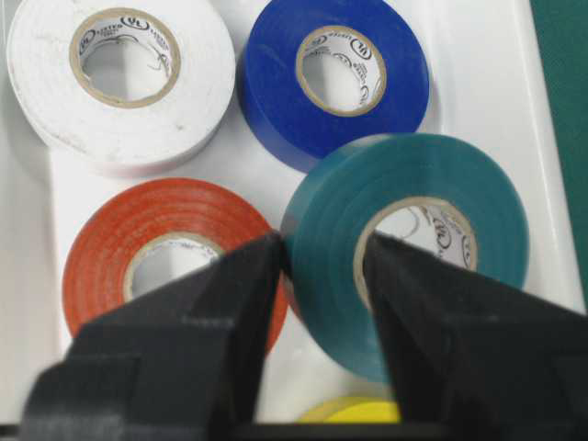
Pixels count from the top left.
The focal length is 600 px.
Quick check: how far is the spot at x=198, y=389 from the spot at x=116, y=414 (mm)? A rough figure will do. Answer in JSON.
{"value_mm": 11}
What's the z-distance of the spot at x=379, y=159 from the camera (mm)? A rough figure will do. Answer in JSON.
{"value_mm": 135}
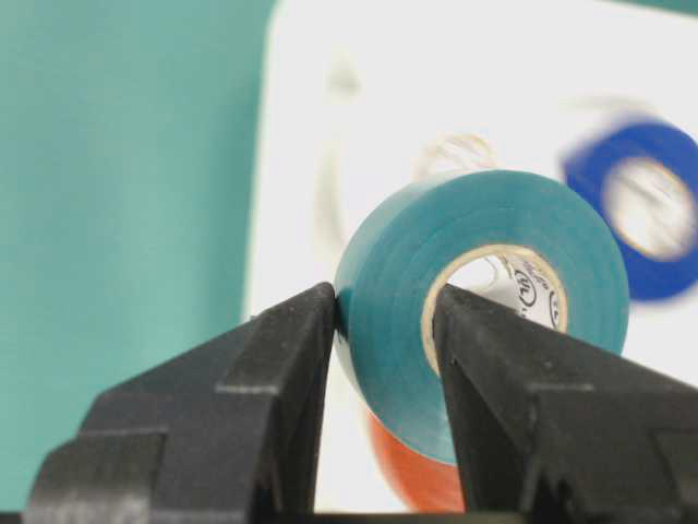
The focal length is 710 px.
Quick check: how far is the spot at x=399, y=150 from the spot at x=51, y=212 (mm)? A rough figure will do. Answer in JSON.
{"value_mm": 116}
What's the z-distance of the spot at x=399, y=150 from the camera (mm)? A rough figure will do. Answer in JSON.
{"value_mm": 248}
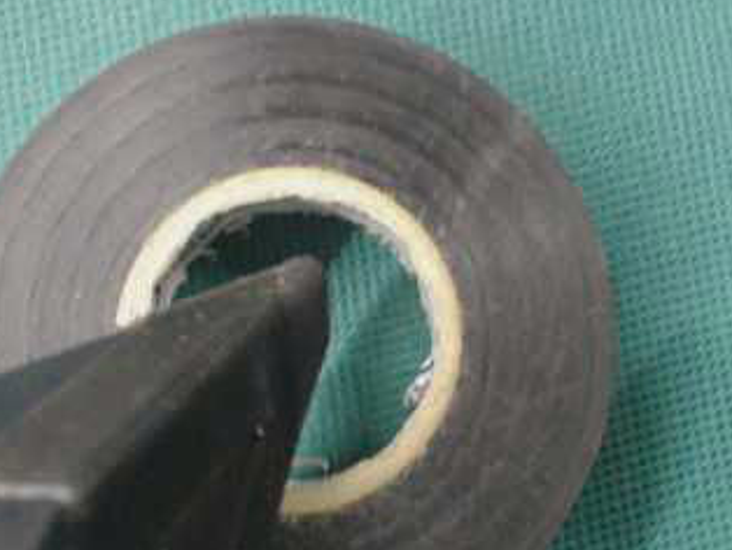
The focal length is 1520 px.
Quick check: how far is the spot at x=448, y=248 from the spot at x=297, y=47 (mm)? A rough figure will do. Answer in JSON.
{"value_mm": 28}
What's the z-distance of the spot at x=437, y=485 from the camera (mm)? A rough figure will do. Answer in JSON.
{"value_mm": 163}
